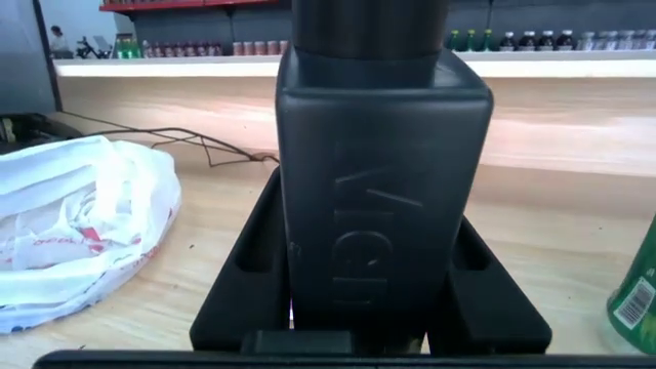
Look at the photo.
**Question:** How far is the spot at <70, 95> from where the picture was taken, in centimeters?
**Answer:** 75.7 centimeters

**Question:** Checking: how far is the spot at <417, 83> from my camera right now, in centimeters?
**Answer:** 5.6 centimeters

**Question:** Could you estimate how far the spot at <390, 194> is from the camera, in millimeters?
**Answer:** 64 millimeters

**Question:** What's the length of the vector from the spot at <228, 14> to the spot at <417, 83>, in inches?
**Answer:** 91.0 inches

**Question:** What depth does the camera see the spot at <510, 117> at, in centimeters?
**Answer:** 49.9 centimeters

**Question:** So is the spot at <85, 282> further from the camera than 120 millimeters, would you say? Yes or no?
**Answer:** yes

